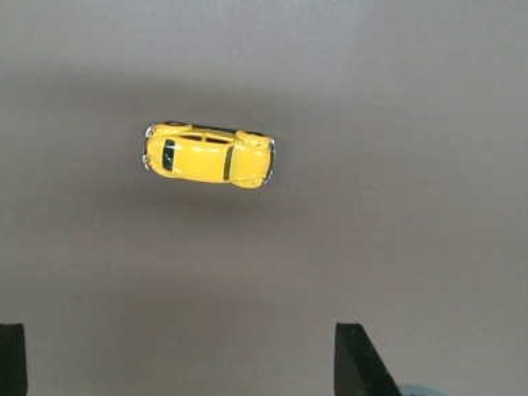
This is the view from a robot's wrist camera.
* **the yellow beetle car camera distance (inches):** 16.7
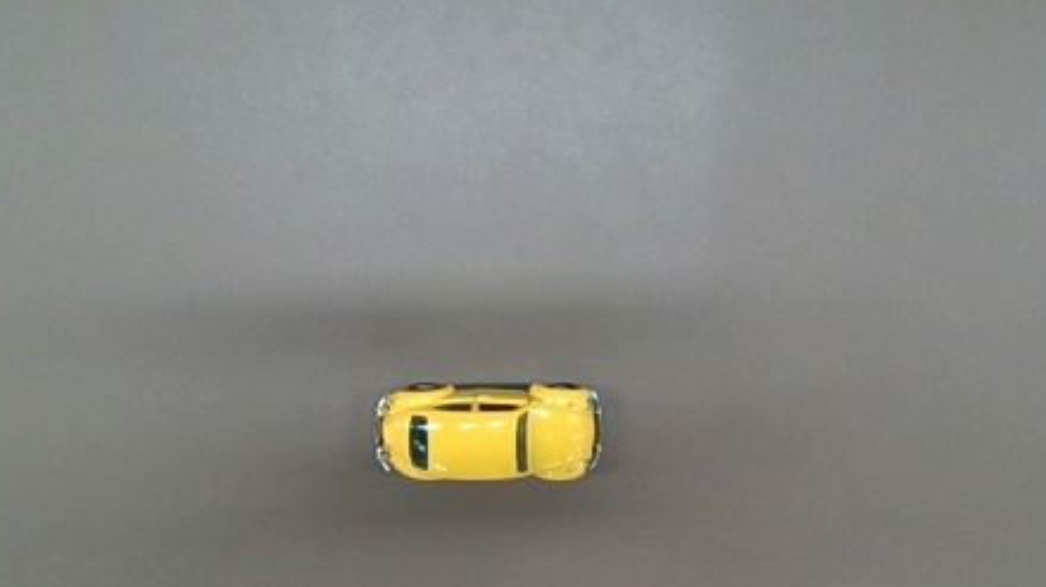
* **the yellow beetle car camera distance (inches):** 17.1
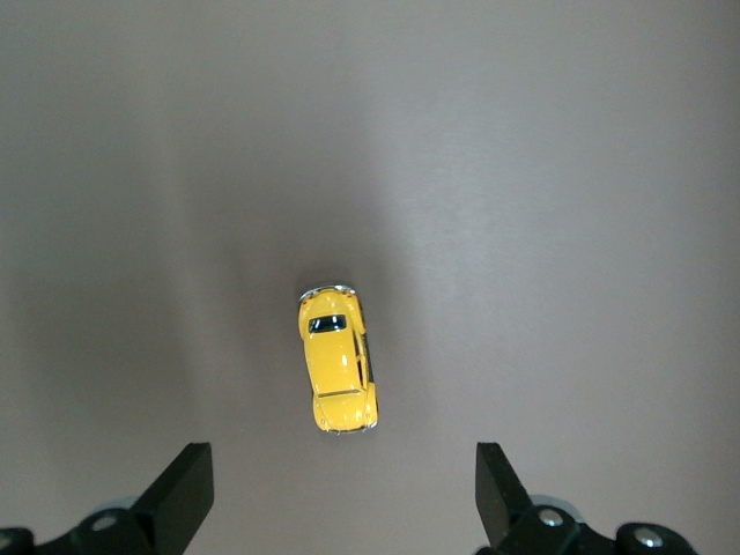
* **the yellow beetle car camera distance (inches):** 12.3
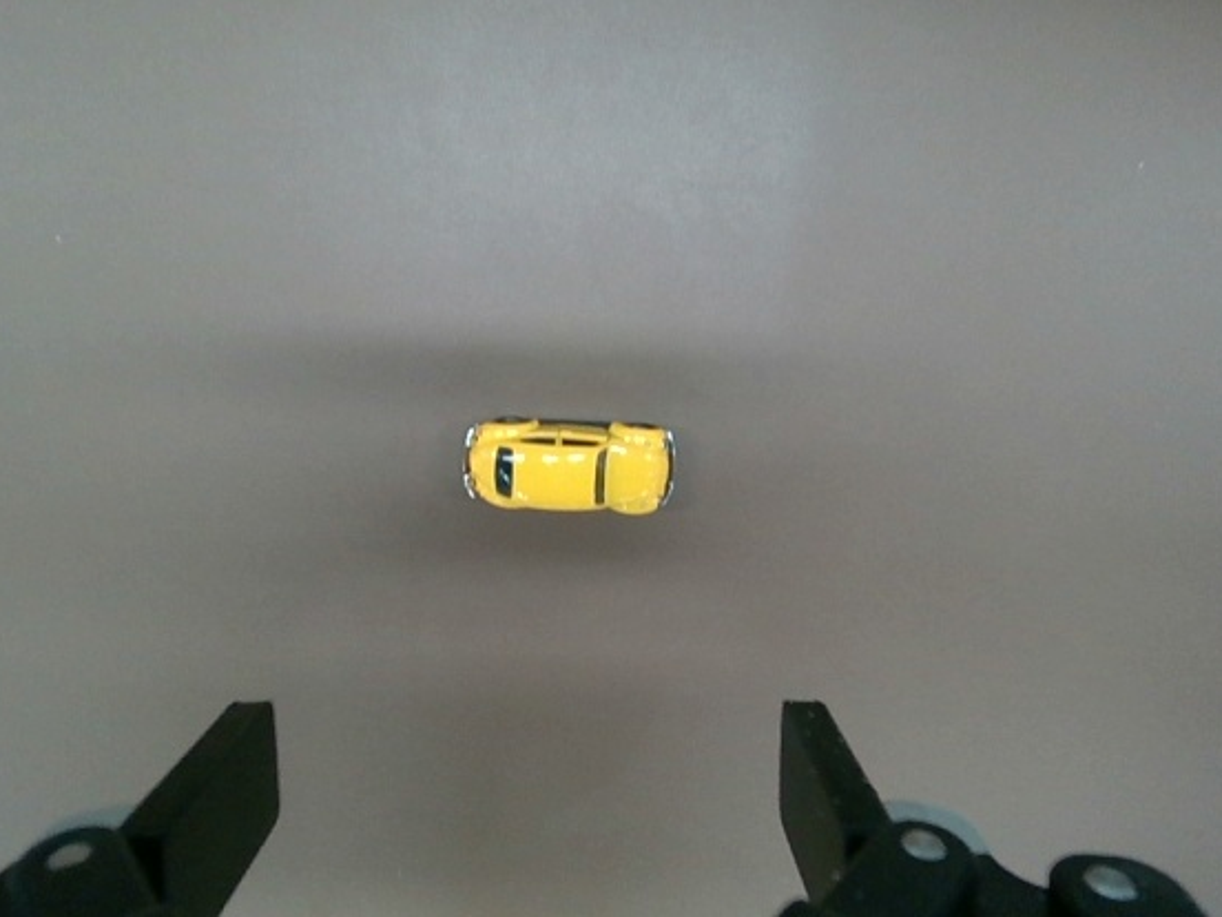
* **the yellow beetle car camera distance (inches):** 17.1
